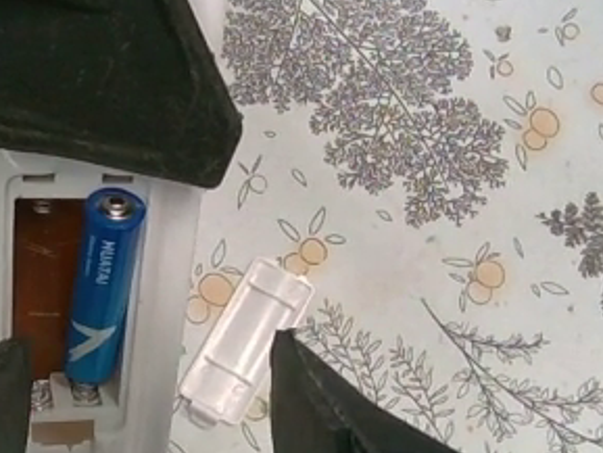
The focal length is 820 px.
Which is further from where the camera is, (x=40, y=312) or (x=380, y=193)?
(x=380, y=193)

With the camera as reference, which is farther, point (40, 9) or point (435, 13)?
point (435, 13)

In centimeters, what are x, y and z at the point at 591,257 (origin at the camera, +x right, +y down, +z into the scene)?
(9.8, 1.1, 30.2)

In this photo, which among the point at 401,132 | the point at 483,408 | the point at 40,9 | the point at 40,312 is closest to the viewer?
the point at 40,9

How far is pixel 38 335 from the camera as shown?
14.9cm

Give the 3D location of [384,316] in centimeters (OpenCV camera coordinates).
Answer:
(2.8, 3.1, 29.1)

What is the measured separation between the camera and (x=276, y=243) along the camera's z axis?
294mm

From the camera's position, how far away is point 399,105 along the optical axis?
1.020 feet

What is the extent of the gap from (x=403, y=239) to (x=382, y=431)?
0.199 m

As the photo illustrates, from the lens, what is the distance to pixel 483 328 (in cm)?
29.3

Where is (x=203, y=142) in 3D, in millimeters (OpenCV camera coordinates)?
(-16, -13, 132)

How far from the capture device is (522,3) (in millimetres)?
325

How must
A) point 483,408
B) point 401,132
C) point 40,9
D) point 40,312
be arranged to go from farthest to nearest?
1. point 401,132
2. point 483,408
3. point 40,312
4. point 40,9

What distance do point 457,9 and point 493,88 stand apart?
34 mm

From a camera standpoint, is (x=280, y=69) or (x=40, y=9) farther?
(x=280, y=69)

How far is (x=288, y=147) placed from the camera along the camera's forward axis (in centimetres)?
30.4

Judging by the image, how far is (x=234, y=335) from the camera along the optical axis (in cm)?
28.5

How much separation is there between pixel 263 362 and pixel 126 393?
0.130m

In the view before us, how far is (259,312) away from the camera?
0.943ft

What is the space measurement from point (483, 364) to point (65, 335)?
0.580 feet

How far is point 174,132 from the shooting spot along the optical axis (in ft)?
0.423
